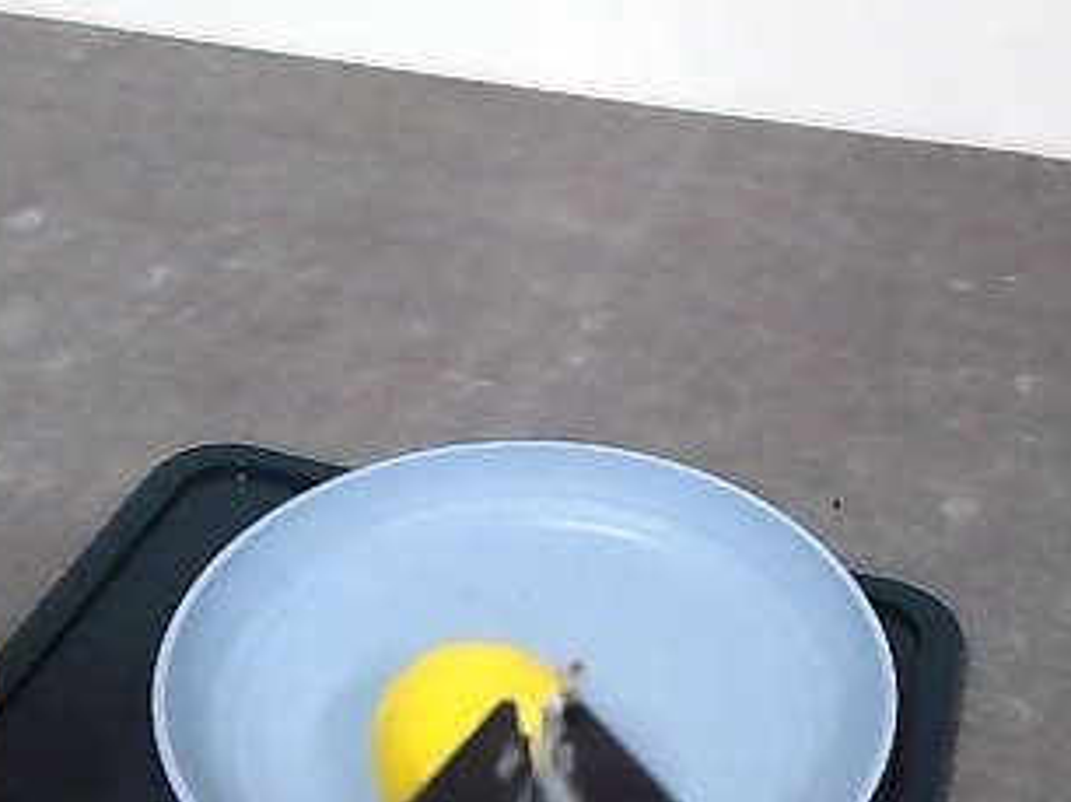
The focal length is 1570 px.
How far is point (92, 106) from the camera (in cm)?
78.3
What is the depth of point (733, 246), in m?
0.678
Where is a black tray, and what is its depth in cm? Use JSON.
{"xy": [64, 765], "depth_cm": 43.1}
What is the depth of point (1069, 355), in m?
0.611
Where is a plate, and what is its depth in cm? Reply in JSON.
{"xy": [733, 649], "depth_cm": 46.0}
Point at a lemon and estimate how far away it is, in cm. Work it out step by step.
Position in the image: (453, 688)
Edge pixels: (372, 755), (535, 660)
Apparent size = √((535 - 372)² + (755 - 660)²) = 189 px
Physical size ≈ 4.6 cm
Distance from the camera = focal length · physical size / apparent size = 1570 · 4.6 / 189 = 38.2 cm
